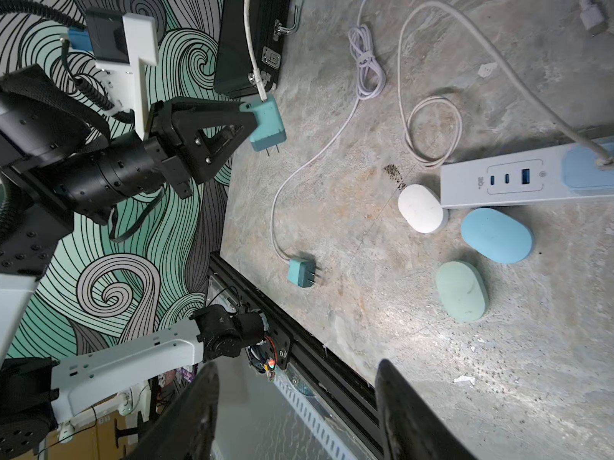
How far does the teal charging plug located at (267, 123) sit from pixel (22, 189), in cm? A rough figure will do. Tell me briefly. approx 23 cm
Estimate how far from the lens the teal charging plug located at (267, 123) is. Measure in cm. A rough figure will do. Tell me briefly. Roughly 28 cm from the viewpoint.
Is pixel (75, 153) nearer to the camera than pixel (428, 104), or the other way round? Tell me briefly. Pixel (75, 153) is closer to the camera.
